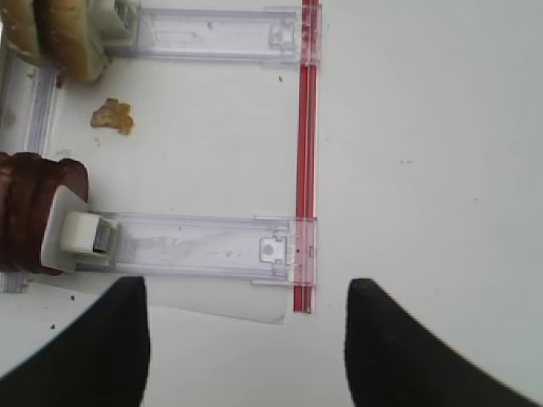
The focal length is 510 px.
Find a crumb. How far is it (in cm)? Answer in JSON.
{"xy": [112, 114], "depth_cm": 31.7}
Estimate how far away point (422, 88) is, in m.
0.314
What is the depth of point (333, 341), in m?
0.281
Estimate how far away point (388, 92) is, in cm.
31.4
